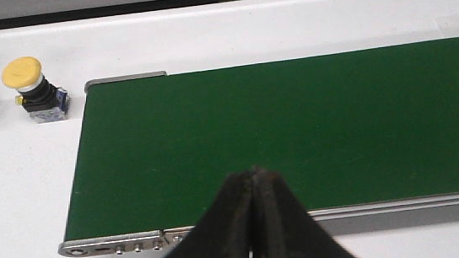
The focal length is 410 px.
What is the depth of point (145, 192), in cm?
33.1
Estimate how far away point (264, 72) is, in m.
0.387
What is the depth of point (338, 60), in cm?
38.8
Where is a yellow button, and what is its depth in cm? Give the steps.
Position in the image: (23, 72)
Endpoints: (2, 72), (40, 72)
Apparent span = 40 - 2 = 38 px
Physical span ≈ 3.6 cm
Depth = focal length * physical span / apparent span = 410 * 3.6 / 38 = 38.8 cm
